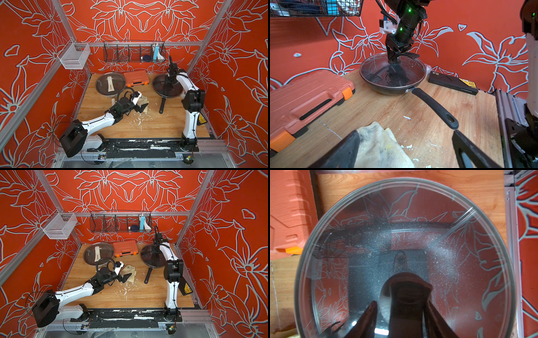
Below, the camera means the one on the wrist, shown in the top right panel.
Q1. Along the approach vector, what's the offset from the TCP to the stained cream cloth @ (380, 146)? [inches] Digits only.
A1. 3.1

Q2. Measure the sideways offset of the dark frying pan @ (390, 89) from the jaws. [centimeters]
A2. left: 5.4

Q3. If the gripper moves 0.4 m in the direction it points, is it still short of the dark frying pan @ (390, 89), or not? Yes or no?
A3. no

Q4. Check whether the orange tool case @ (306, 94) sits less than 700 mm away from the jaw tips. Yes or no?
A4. yes

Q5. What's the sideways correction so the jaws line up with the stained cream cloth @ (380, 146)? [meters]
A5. left: 0.064

